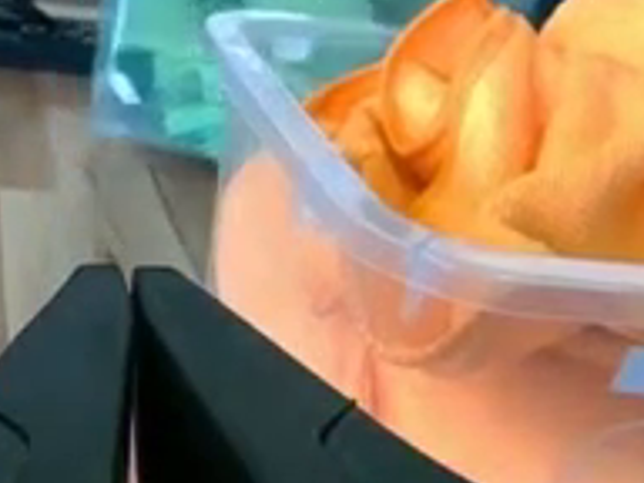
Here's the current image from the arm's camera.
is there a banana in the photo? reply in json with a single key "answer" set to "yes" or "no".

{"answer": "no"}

Where along the depth axis is the spot at pixel (635, 357), counting from the camera?

Approximately 0.257 metres

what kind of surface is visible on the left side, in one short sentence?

it's a light brown surface that looks like wood.

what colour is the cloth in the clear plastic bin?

bright orange

distance camera the point at (216, 441)

Approximately 0.074 metres

